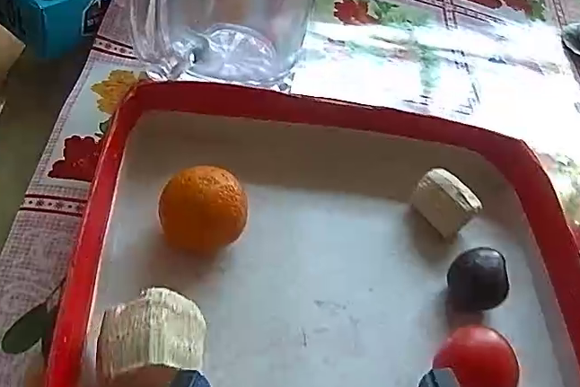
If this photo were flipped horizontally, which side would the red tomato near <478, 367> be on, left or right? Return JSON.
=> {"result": "left"}
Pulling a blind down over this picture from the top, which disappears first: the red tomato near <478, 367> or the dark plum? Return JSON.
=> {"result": "the dark plum"}
